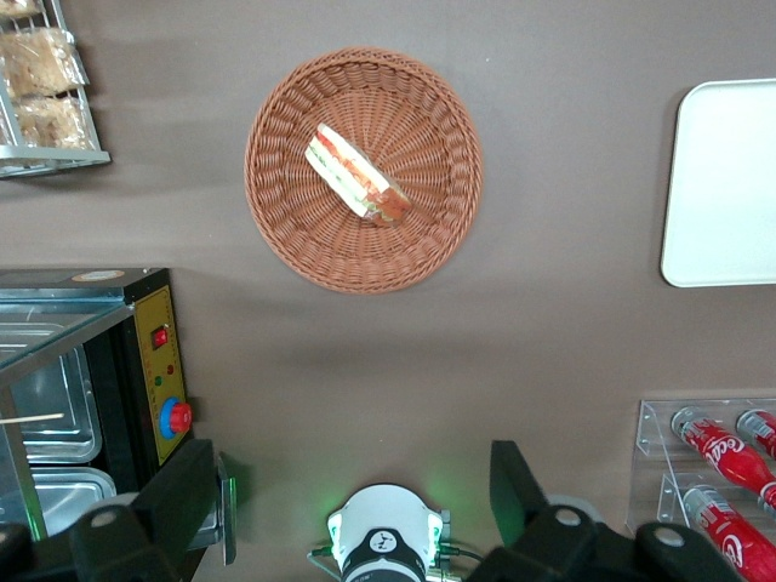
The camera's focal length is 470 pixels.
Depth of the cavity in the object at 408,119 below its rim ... 4 centimetres
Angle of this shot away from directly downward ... 15°
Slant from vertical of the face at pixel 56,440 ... 73°
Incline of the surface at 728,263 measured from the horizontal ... 1°
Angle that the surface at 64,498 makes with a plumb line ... 81°
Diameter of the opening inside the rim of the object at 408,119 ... 28 centimetres
